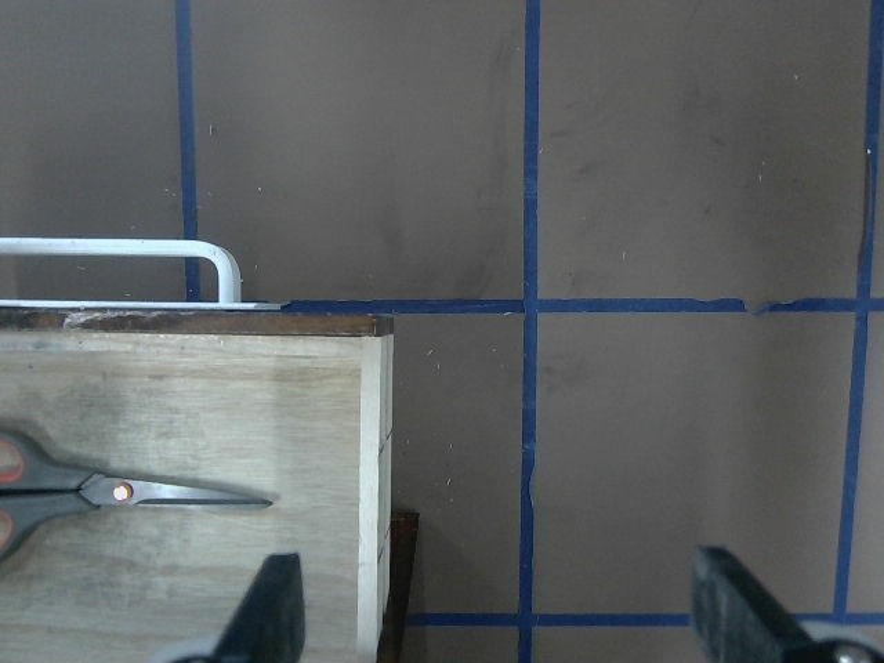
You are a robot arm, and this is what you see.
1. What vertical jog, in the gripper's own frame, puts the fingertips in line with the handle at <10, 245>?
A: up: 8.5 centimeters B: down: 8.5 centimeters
A
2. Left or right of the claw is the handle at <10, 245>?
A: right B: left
B
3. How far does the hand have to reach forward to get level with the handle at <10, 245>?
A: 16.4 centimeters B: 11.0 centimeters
A
